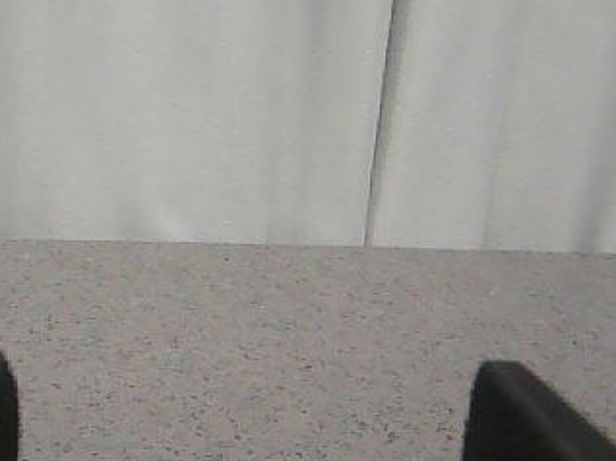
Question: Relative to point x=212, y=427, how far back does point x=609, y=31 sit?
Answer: 229mm

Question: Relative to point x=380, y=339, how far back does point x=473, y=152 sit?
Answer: 114mm

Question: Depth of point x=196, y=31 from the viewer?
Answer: 570mm

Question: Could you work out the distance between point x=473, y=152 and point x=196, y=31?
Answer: 216mm

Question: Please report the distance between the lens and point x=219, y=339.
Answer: 522mm

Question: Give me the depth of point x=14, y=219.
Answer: 595mm

